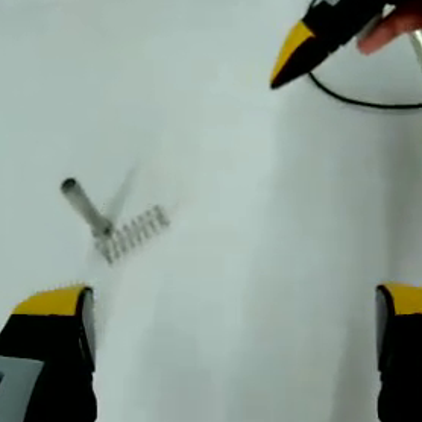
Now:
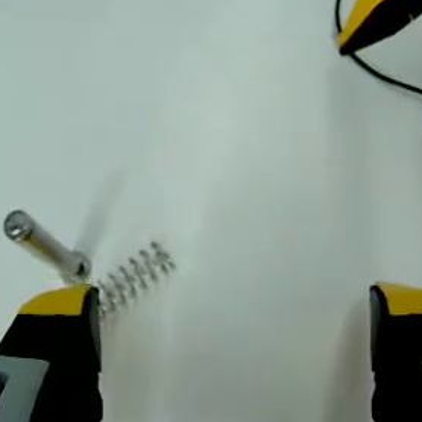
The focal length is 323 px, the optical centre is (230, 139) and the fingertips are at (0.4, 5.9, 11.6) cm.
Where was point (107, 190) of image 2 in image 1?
[127, 177]
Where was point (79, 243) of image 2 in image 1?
[106, 212]
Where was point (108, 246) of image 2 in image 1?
[127, 214]
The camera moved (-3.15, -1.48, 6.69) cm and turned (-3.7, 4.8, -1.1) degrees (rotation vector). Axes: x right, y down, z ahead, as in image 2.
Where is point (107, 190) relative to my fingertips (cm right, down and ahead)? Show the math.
Match in image 1: (127, 177)
Lens distortion: small
Without the rotation = (127, 177) rotated by (3.7, -4.8, 1.1) degrees = (96, 155)
Disparity in y = 155 - 190 = -35 px
Pixels from centre = 155 - 139 = 16 px
Depth = (focal length · move down - pixels from centre · move ahead) / disparity = (323 · (-1.48) - 16 · 6.69) / (-35) = (-478.04 - 107.04) / (-35) = -585.08 / (-35) = 16.7 cm
Right of the camera ≈ -6.8 cm
Down from the camera ≈ 2.8 cm
Offset = (right, down, depth) - fingertips = (-6.8, 2.8, 16.7) - (0.4, 5.9, 11.6) = (-7.2, -3.1, 5.1) cm
Between the fingers? no
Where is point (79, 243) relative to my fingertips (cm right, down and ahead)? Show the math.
Match in image 1: (106, 212)
Lens distortion: too large to triangulate
Estimated depth ≈ 14.1 cm
Right of the camera ≈ -7.4 cm
Down from the camera ≈ 5.2 cm
Offset = (right, down, depth) - fingertips = (-7.4, 5.2, 14.1) - (0.4, 5.9, 11.6) = (-7.8, -0.7, 2.5) cm
Between the fingers? no
